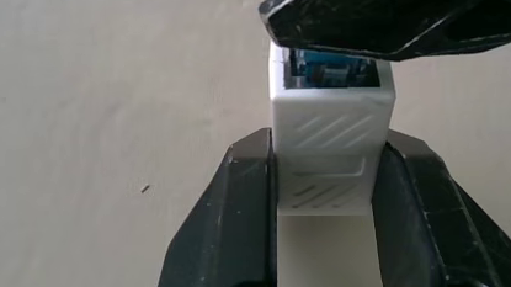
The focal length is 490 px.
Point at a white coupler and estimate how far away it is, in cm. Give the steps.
Pixel: (330, 143)
Opposite edges: (272, 129), (387, 129)
Apparent size = 387 - 272 = 115 px
Physical size ≈ 1.9 cm
Distance from the camera = focal length * physical size / apparent size = 490 * 1.9 / 115 = 8.1 cm
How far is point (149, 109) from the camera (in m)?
0.111
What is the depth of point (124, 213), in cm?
10.4
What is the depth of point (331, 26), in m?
0.066
